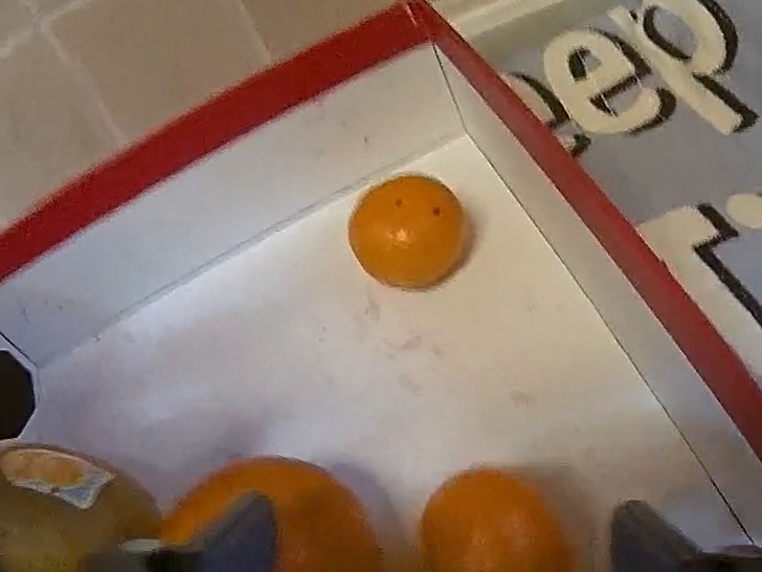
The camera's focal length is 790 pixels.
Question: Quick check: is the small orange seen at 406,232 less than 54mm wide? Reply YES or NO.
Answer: YES.

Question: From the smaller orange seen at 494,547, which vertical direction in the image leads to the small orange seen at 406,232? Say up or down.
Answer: Up.

